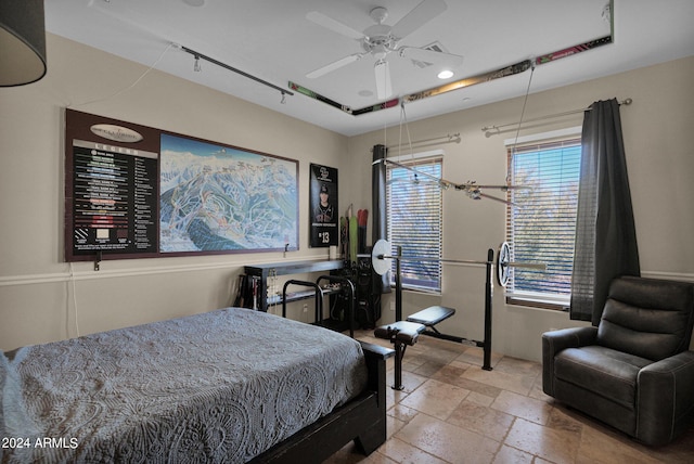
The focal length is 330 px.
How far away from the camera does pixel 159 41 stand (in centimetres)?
262

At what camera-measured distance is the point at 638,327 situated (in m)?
2.69

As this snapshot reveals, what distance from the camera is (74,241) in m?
2.61

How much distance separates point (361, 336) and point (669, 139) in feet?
12.2

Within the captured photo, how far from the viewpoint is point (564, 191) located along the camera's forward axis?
344 cm

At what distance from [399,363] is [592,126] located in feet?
9.41

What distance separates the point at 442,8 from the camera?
173cm

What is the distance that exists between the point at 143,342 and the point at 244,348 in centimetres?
67

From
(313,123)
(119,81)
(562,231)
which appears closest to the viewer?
(119,81)

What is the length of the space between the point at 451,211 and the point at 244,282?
260cm

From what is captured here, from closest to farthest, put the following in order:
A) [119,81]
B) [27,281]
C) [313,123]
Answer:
[27,281]
[119,81]
[313,123]

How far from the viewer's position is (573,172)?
133 inches

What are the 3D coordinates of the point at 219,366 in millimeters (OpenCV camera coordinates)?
(-652, 691, 1691)

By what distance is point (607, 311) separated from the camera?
2.89m

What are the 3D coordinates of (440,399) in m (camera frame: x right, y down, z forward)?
(0.79, 1.41, 2.78)

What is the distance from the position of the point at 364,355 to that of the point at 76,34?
321cm

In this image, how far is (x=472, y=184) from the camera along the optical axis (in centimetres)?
317

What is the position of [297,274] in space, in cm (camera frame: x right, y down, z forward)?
(-66, 57, 440)

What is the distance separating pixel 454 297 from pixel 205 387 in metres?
3.29

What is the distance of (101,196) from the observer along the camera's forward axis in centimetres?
274

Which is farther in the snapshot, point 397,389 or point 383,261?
point 383,261

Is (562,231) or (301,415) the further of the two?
(562,231)
